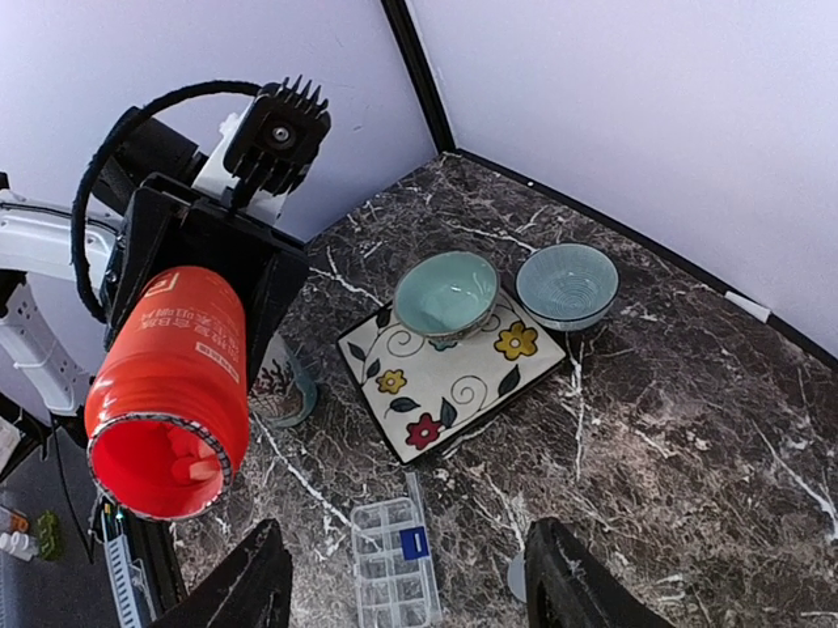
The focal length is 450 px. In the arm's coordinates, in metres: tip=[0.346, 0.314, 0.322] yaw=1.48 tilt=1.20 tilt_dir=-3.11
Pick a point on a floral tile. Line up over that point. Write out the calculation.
Floral tile: at (428, 389)
Going straight down, the gripper lands at: (520, 613)
Gap right in the picture ≈ -0.071 m
Gap up in the picture ≈ 0.242 m
Picture right, in the arm's axes = (cos(yaw), sin(yaw)) = (cos(1.48), sin(1.48)) = (0.091, 0.996)
Picture up, in the arm's axes = (-sin(yaw), cos(yaw)) = (-0.996, 0.091)
Move = gap right × picture right + gap up × picture up = -0.071 × (0.091, 0.996) + 0.242 × (-0.996, 0.091) = (-0.247, -0.049) m
Target = tip + move = (0.346, 0.314) + (-0.247, -0.049) = (0.099, 0.265) m
Length of the move = √((-0.247)² + (-0.049)²) = 0.252 m
Lined up already (within 0.02 m)? 0.252 ≥ 0.02, so no
